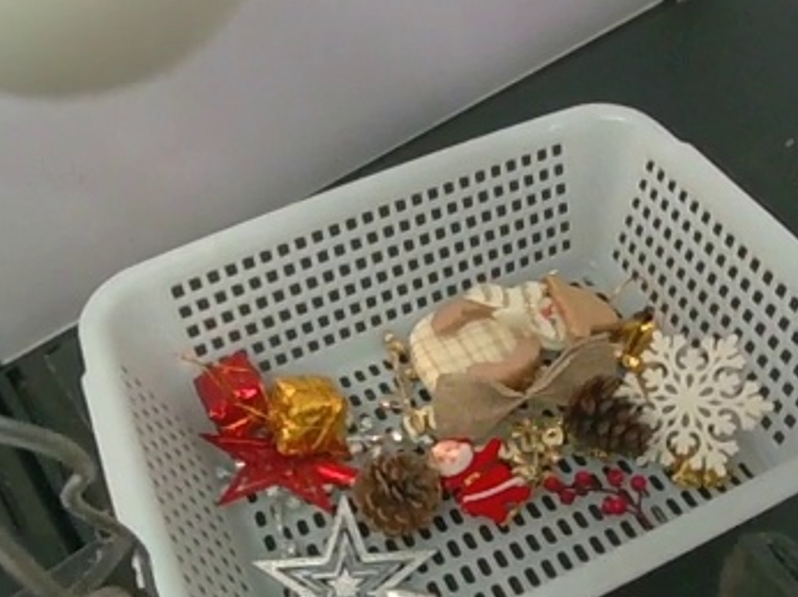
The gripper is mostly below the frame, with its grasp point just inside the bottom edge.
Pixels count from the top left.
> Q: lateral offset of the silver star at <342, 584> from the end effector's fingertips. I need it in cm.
left: 4.3
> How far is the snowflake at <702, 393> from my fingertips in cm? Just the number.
43.3
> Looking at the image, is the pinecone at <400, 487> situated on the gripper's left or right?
left
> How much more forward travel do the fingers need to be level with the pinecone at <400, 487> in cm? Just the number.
29.1
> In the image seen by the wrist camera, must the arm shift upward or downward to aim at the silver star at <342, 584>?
down
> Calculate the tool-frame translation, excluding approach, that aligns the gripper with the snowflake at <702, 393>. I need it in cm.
right: 15.0 and down: 20.7
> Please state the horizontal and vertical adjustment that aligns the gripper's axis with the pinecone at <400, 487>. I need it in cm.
left: 1.5 and down: 22.6
